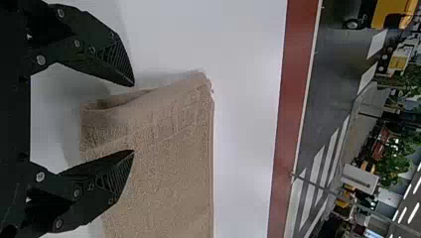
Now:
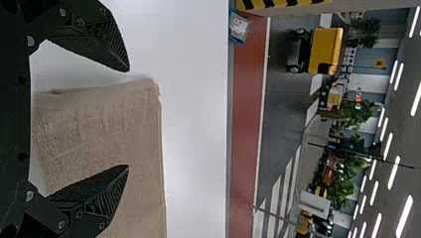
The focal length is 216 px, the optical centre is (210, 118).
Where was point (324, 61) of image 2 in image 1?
[394, 12]
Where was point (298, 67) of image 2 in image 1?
[357, 22]
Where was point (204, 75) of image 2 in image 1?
out of view
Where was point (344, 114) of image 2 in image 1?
[408, 81]
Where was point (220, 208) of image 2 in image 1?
[268, 162]
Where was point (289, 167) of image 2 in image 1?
[334, 137]
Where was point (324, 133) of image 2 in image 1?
[379, 103]
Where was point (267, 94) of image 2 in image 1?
[317, 54]
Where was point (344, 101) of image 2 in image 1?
[410, 66]
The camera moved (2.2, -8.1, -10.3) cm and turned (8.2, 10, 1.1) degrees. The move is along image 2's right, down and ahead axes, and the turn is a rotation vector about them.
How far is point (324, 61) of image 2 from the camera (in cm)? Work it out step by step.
In image 1: (394, 12)
Lens distortion: small
Corrected for the turn = (394, 12) rotated by (-8.2, -10, -1.1) degrees = (328, 55)
Shift in y = 55 - 61 = -6 px, too small to triangulate
Depth by eye ≈ 342.2 cm
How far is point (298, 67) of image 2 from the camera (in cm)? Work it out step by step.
In image 1: (357, 22)
Lens distortion: small
Corrected for the turn = (357, 22) rotated by (-8.2, -10, -1.1) degrees = (301, 62)
Shift in y = 62 - 67 = -5 px, too small to triangulate
Depth by eye ≈ 365.0 cm
